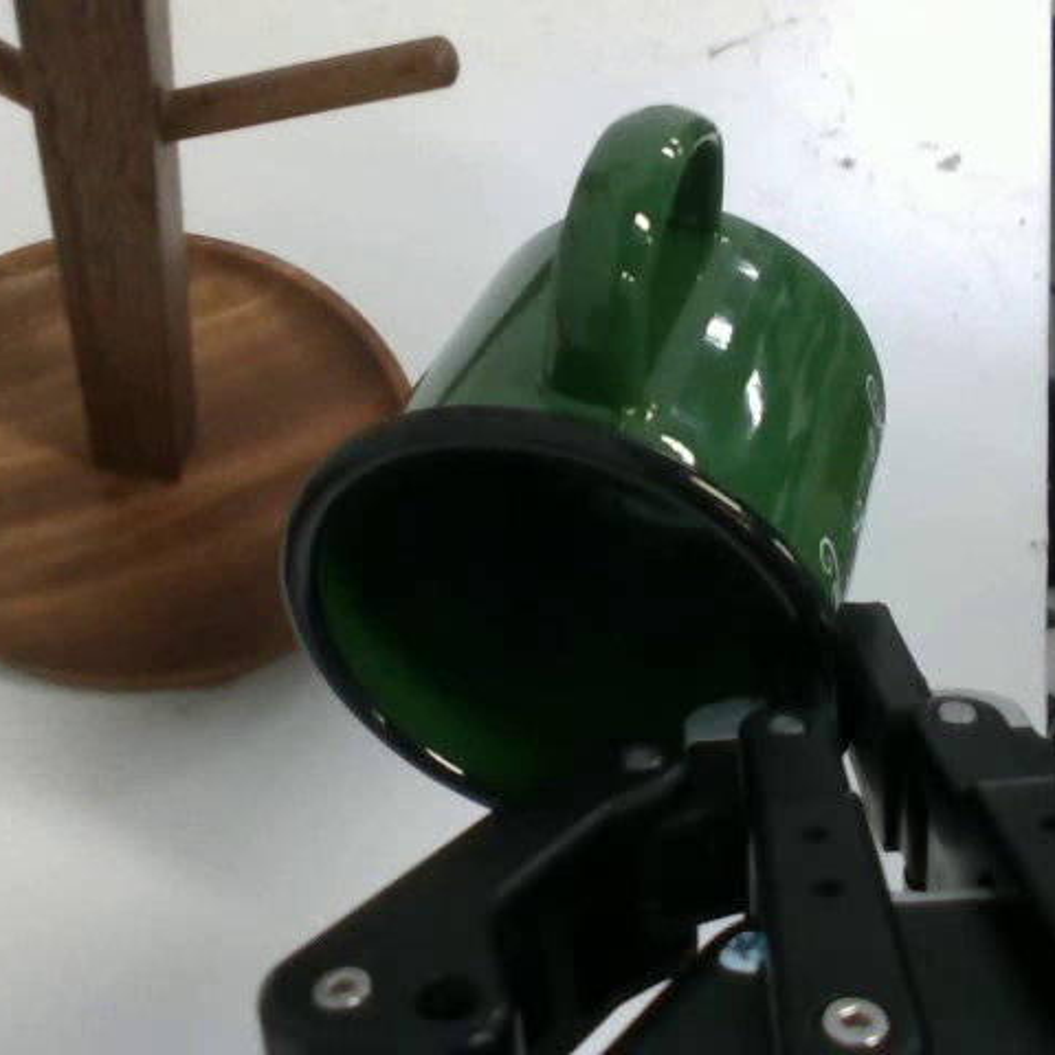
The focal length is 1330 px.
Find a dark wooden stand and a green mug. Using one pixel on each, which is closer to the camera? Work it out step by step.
Dark wooden stand: pixel (93, 522), depth: about 35.9 cm
Green mug: pixel (596, 537), depth: about 24.0 cm
Compare the depths: 24.0 < 35.9
Answer: green mug
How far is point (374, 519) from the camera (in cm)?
21.5
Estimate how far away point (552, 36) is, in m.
0.524
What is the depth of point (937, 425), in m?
0.472
